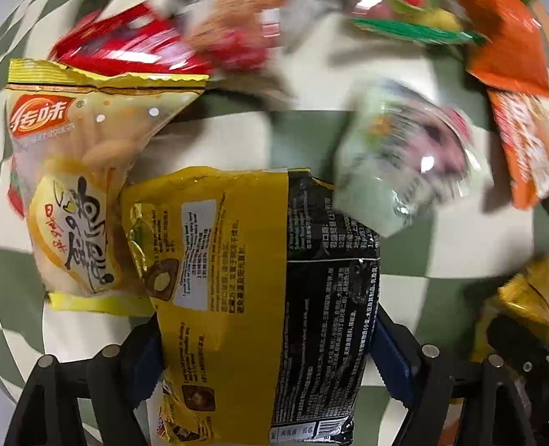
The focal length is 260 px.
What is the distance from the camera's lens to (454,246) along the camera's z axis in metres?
0.087

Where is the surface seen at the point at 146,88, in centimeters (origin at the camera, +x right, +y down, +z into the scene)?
(-3.9, -4.1, 6.4)

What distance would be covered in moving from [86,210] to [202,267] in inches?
1.67

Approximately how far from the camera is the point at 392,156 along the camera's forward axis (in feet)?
0.228

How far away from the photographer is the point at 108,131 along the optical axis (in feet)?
0.201

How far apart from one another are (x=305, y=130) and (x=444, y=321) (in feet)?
0.352

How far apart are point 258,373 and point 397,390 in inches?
1.90

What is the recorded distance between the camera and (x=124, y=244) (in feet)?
0.247

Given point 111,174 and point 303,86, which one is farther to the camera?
point 303,86

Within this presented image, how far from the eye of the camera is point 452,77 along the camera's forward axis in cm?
7.9

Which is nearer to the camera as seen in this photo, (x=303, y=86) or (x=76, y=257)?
(x=76, y=257)

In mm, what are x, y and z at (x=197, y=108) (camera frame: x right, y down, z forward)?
(-33, -50, 99)

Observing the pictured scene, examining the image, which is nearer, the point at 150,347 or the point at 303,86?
the point at 150,347

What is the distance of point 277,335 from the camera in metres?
0.073

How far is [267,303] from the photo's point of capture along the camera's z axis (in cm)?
7.2

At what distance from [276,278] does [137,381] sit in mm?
56

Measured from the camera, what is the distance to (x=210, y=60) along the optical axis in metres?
0.075
